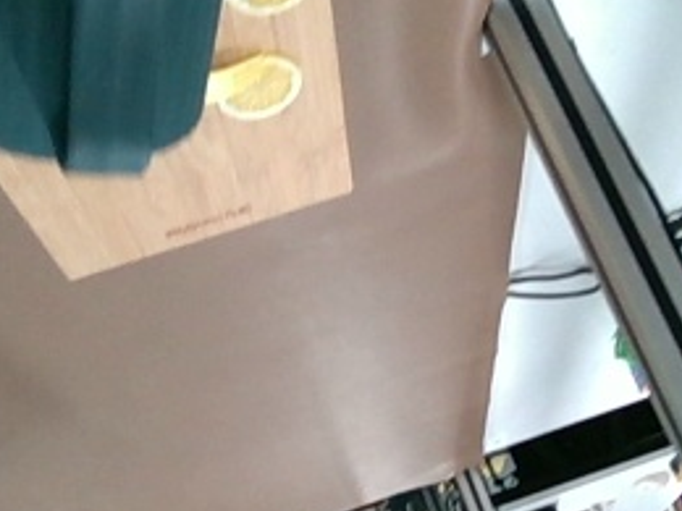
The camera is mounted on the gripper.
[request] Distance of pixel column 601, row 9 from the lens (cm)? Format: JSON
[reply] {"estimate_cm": 77.6}
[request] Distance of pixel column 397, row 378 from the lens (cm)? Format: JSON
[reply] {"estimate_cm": 128.9}
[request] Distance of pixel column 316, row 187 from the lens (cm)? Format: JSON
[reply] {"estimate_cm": 81.3}
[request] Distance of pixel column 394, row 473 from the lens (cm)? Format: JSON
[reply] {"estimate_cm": 167.1}
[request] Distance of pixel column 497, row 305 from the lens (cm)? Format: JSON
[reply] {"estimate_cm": 118.5}
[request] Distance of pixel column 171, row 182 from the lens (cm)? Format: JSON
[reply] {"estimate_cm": 74.7}
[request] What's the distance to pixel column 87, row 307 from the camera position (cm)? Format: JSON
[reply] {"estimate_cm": 89.3}
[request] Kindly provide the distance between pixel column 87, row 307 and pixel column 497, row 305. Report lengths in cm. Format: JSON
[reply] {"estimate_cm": 49.7}
